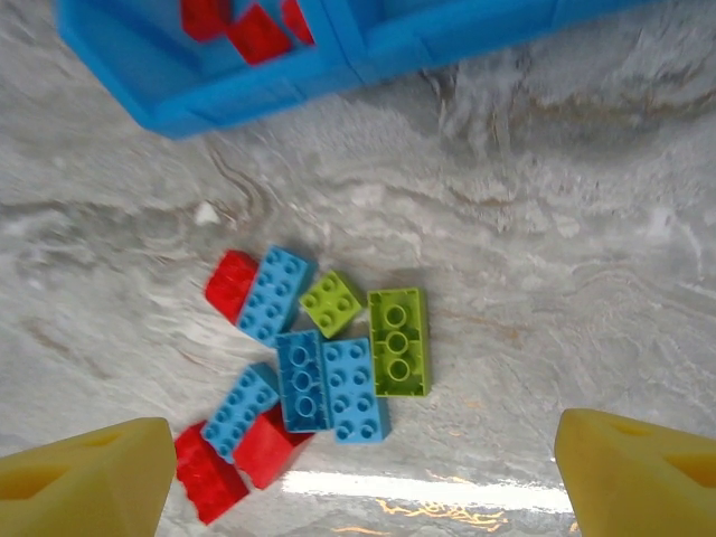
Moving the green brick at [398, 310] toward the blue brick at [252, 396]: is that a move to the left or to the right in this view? left
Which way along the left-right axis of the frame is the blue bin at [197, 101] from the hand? left
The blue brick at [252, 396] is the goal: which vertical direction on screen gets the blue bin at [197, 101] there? down
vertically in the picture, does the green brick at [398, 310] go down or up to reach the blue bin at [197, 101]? up
